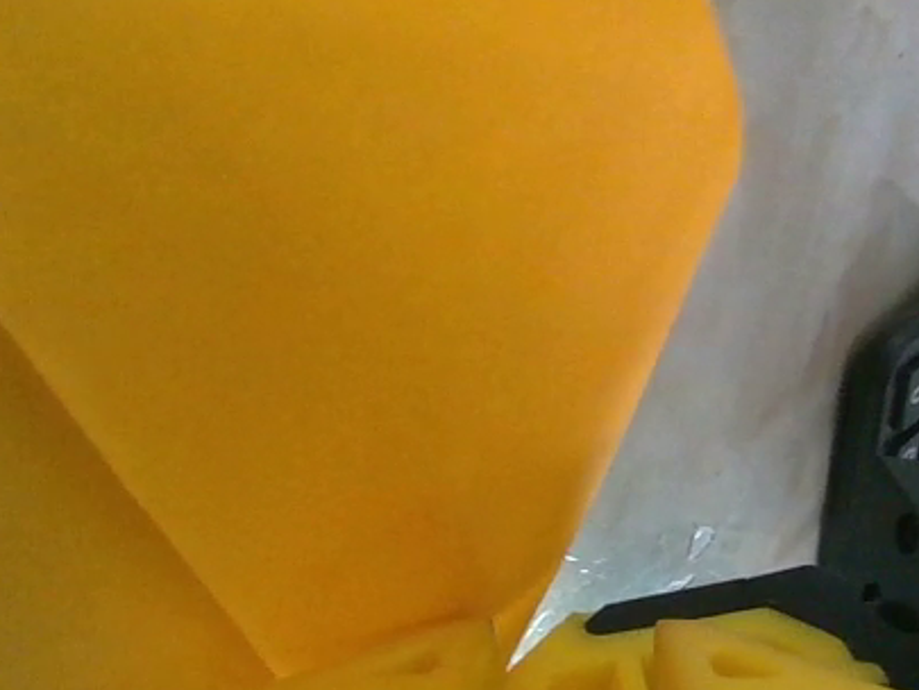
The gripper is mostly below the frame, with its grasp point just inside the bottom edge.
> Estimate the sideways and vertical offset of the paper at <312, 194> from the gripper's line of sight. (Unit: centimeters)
2.3 centimeters left and 4.9 centimeters up should do it.
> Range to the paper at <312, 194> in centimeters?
I'd estimate 7.6 centimeters.
